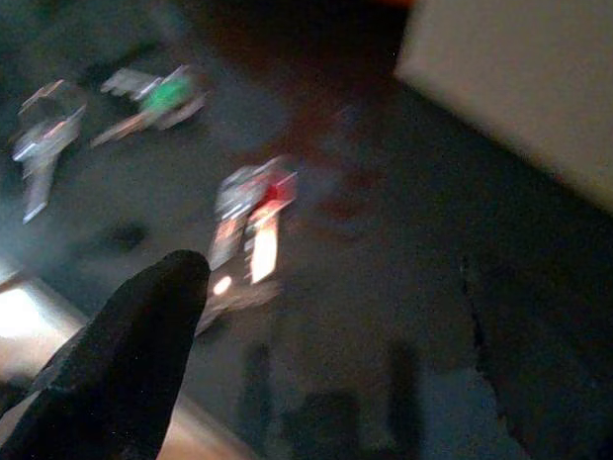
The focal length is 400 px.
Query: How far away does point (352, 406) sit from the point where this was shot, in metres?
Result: 0.152 metres
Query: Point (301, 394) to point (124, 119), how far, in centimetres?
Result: 16.9 centimetres
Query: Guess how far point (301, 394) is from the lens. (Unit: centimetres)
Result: 15.3 centimetres
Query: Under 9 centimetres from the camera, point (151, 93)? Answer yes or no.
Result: no
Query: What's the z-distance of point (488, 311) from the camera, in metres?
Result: 0.087 metres
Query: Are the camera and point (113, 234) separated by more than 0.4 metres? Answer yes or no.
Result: no
